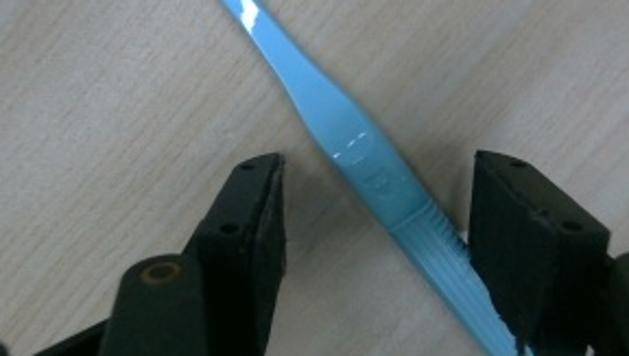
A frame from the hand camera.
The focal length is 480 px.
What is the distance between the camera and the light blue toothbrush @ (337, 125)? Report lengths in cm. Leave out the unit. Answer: 10.6
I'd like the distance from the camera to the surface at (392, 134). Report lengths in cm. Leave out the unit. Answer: 10.9
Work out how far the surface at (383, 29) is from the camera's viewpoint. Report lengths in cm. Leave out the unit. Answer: 10.3
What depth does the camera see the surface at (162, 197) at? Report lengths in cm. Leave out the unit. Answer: 11.2
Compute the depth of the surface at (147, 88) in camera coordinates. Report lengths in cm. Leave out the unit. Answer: 10.6
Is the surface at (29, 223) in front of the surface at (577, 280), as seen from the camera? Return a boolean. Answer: False
